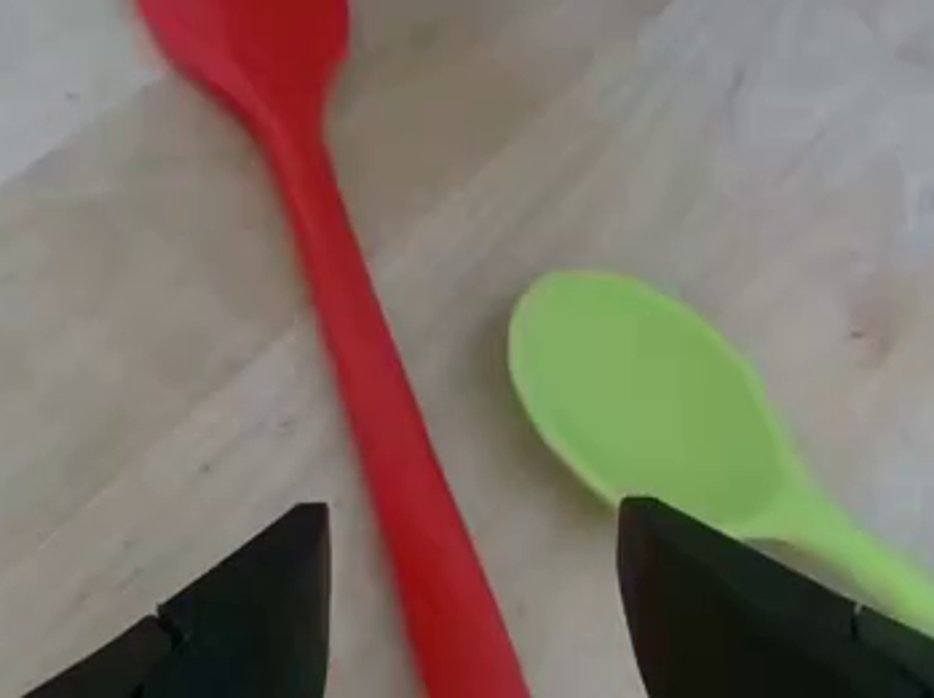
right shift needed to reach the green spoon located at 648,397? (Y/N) Y
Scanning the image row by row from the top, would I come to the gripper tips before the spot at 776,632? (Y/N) Y
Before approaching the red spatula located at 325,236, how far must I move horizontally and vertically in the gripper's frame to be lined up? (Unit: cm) Left 2.1 centimeters; up 2.8 centimeters
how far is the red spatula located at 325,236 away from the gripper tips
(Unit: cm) Approx. 6.0 centimeters
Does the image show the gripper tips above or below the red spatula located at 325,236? Below
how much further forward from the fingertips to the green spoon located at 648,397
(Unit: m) Approx. 0.047 meters
